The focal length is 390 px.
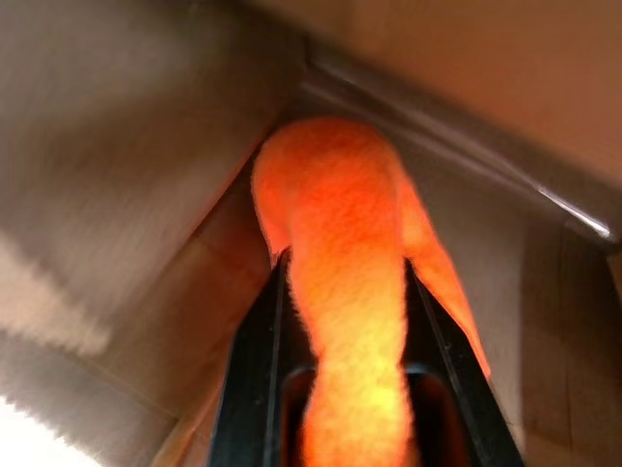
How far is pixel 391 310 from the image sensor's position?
0.211 feet

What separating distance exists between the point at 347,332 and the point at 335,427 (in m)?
0.014

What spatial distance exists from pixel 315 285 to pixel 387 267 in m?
0.013

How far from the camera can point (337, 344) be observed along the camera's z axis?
61mm

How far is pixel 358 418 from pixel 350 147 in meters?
0.054

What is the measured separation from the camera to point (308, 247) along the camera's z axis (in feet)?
0.232

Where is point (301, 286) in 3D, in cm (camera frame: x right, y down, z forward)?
(-0.1, 0.9, 6.8)

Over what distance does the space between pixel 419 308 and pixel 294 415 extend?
1.08 inches

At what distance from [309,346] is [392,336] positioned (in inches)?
0.53

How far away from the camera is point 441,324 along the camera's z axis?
0.066 meters

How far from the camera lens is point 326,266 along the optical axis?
0.222ft

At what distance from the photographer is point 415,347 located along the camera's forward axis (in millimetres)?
62

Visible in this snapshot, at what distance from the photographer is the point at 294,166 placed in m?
0.086

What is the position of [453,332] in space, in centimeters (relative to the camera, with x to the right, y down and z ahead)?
(2.5, 1.7, 6.6)

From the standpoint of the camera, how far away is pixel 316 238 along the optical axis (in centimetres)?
7.1

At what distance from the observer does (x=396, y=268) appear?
0.226ft

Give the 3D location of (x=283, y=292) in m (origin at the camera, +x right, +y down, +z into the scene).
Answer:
(-0.004, 0.011, 0.069)
